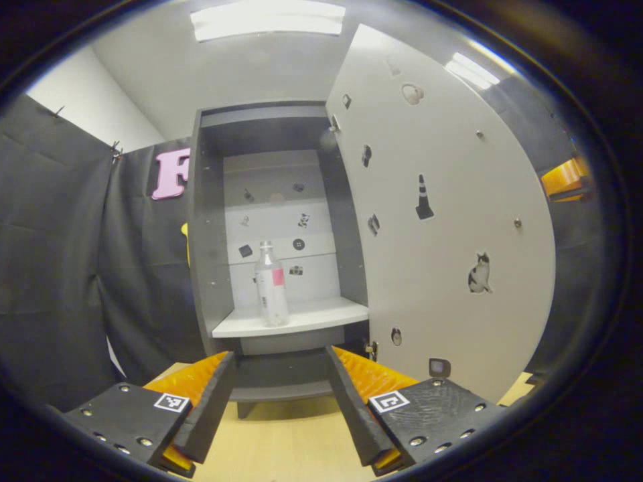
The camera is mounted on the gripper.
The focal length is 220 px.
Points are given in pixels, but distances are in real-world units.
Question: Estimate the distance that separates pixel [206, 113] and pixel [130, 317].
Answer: Close to 105.1 centimetres.

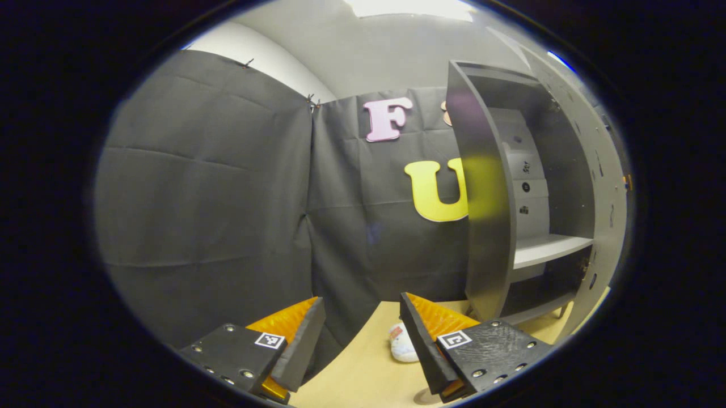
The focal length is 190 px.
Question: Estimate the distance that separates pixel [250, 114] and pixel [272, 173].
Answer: Close to 36.7 centimetres.

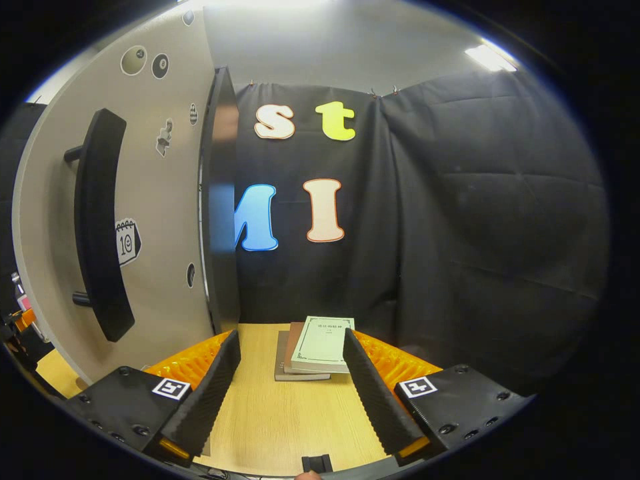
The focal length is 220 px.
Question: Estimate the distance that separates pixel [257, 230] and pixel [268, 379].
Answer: Close to 60.4 centimetres.

